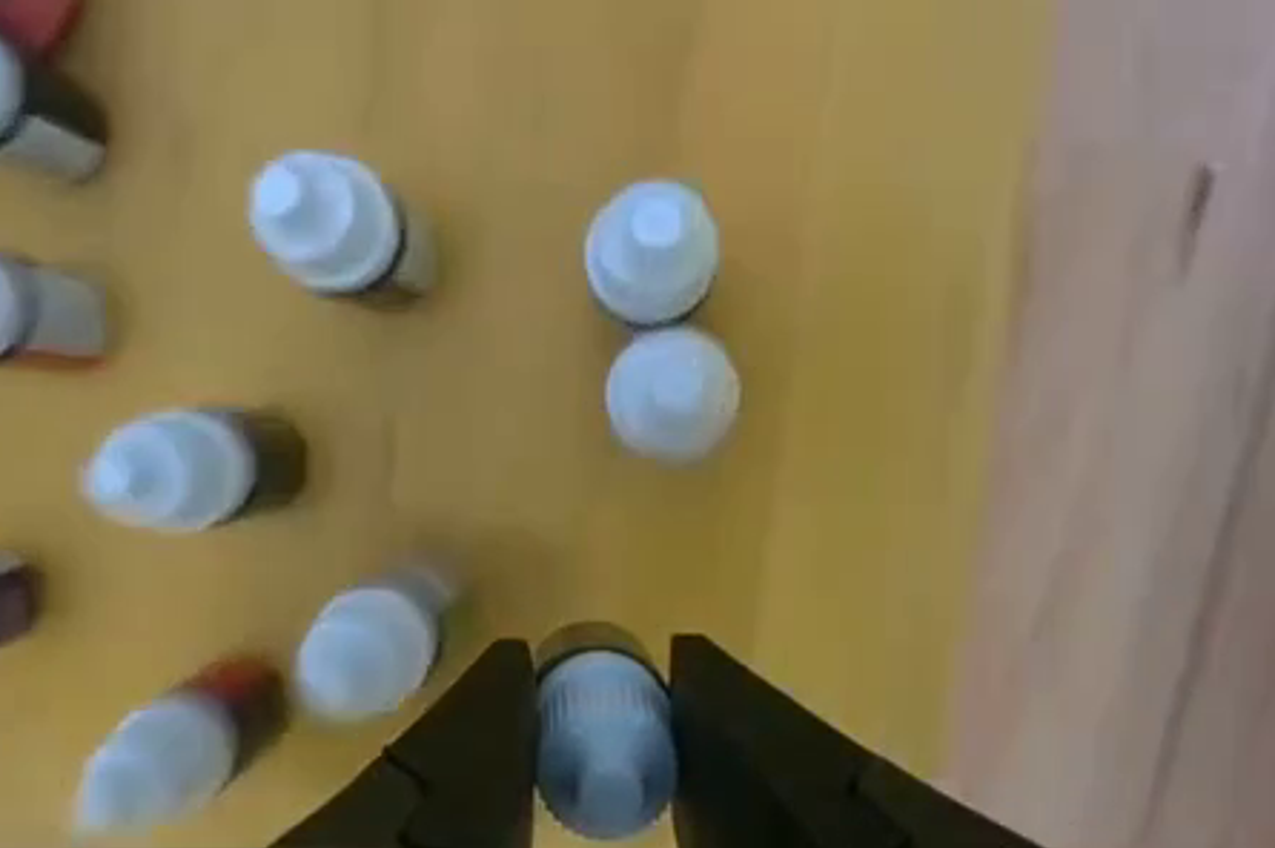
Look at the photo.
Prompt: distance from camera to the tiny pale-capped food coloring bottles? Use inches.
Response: 4.9 in.

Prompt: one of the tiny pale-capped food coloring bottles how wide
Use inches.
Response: 0.7 in.

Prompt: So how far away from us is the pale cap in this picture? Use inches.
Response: 3.4 in.

